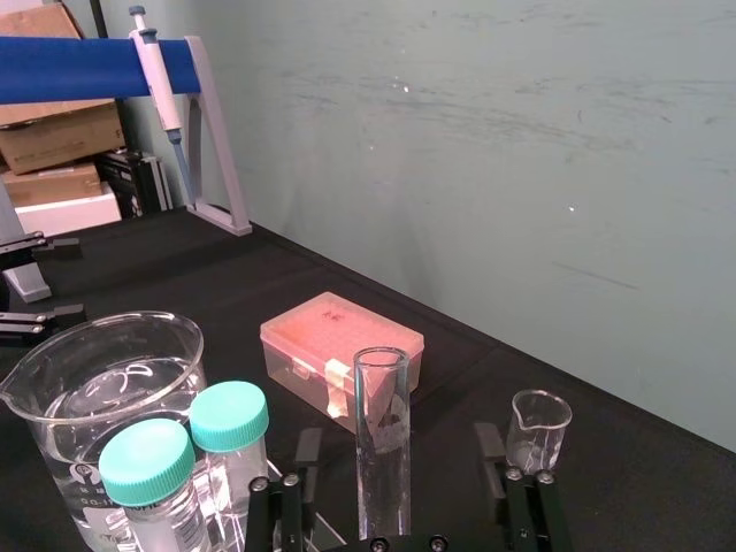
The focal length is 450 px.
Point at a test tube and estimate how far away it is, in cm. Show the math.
Pixel: (382, 367)
Edges: (357, 443), (408, 442)
Span in pixels = √((408 - 357)² + (443 - 442)²) = 51 px
Actual span ≈ 1.7 cm
Depth = focal length · actual span / span in pixels = 450 · 1.7 / 51 = 15.0 cm
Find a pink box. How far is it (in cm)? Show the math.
Pixel: (313, 342)
Edges: (308, 402), (369, 310)
Span in pixels = √((369 - 308)² + (402 - 310)²) = 110 px
Actual span ≈ 9.5 cm
Depth = focal length · actual span / span in pixels = 450 · 9.5 / 110 = 38.9 cm
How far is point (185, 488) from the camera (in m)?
0.188
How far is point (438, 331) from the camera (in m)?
0.477
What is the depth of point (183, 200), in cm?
163.6
